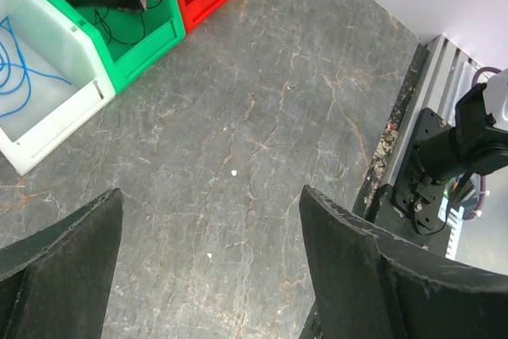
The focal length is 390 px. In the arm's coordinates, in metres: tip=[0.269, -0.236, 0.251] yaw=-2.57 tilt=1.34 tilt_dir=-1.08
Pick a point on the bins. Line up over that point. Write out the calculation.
Bins: at (66, 126)
Spot straight below the gripper: (129, 279)
Error right in the picture ≈ -0.075 m
Error up in the picture ≈ 0.126 m
Picture right, in the arm's axes = (cos(yaw), sin(yaw)) = (cos(-2.57), sin(-2.57)) = (-0.841, -0.541)
Picture up, in the arm's axes = (-sin(yaw), cos(yaw)) = (0.541, -0.841)
Move = error right × picture right + error up × picture up = -0.075 × (-0.841, -0.541) + 0.126 × (0.541, -0.841) = (0.131, -0.065) m
New position = tip + move = (0.269, -0.236) + (0.131, -0.065) = (0.400, -0.301) m
Distance to move = √(0.131² + (-0.065)²) = 0.146 m
Lined up to begin with (within 0.02 m)? 0.146 ≥ 0.02, so no
